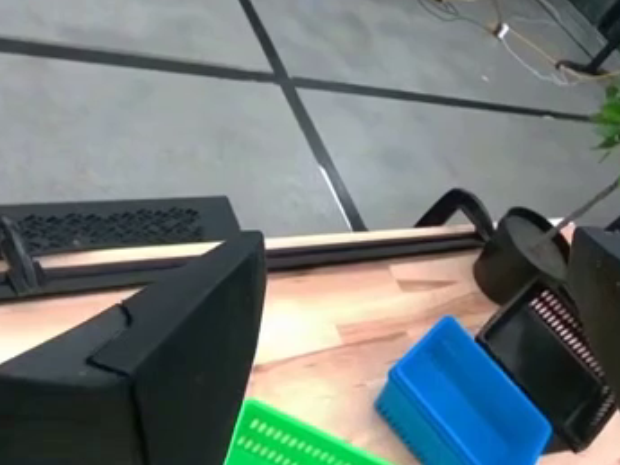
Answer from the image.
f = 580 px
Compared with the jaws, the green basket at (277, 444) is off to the left.
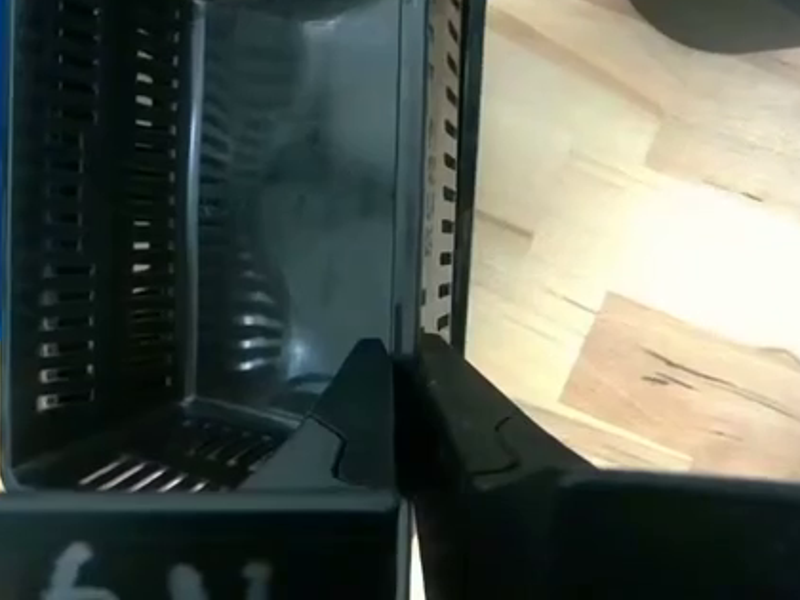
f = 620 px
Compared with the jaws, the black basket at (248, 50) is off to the left.
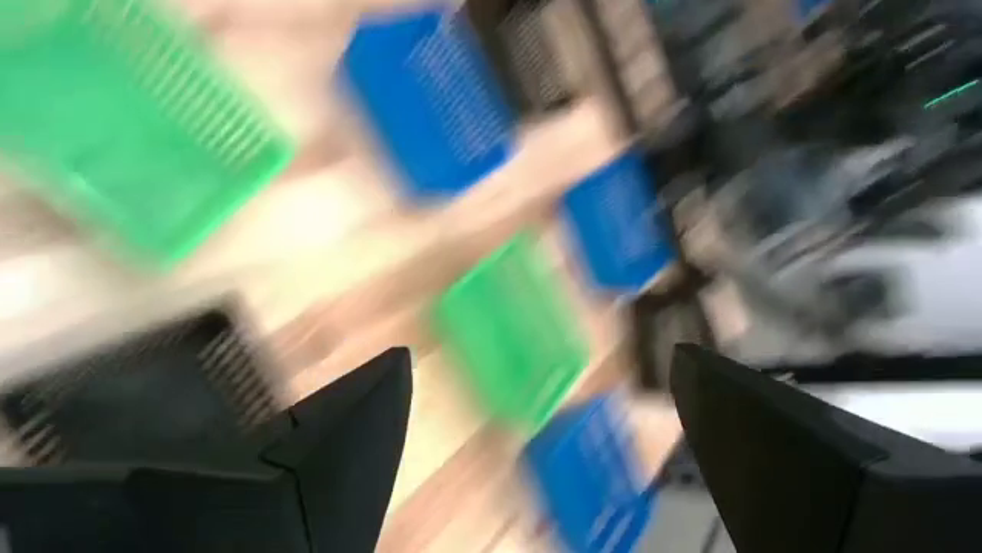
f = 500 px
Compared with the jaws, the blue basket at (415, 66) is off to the left.
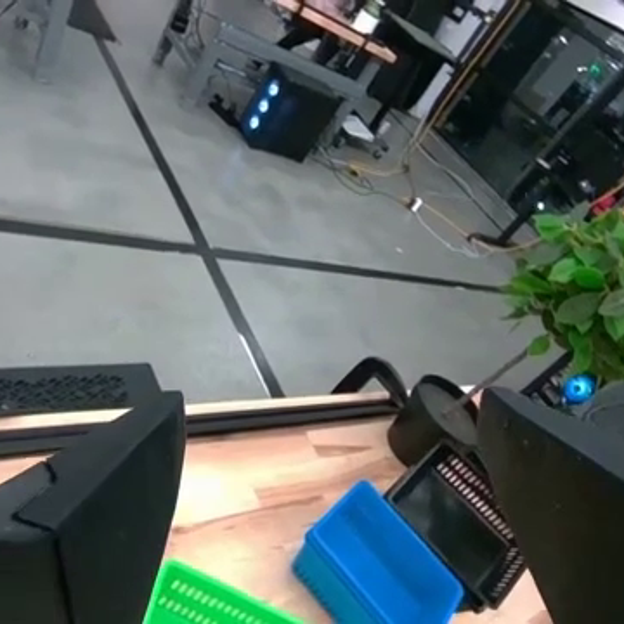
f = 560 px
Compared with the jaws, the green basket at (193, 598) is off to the left.
